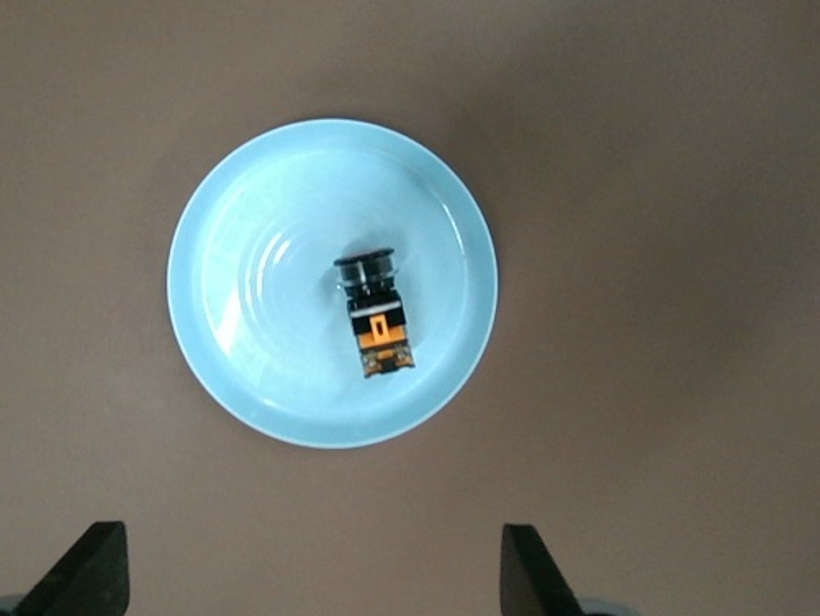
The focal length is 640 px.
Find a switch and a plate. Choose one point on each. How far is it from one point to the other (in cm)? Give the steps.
Switch: pixel (373, 313), depth ≈ 34.0 cm
Plate: pixel (236, 330), depth ≈ 36.9 cm
Gap across the image ≈ 7.9 cm
Depth gap = 36.9 − 34.0 = 2.9 cm
Distance = √(gap across the image² + depth gap²) = √(7.9² + 2.9²) = 8.4 cm
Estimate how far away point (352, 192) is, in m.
0.356
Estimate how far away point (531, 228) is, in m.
0.369
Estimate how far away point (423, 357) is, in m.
0.376
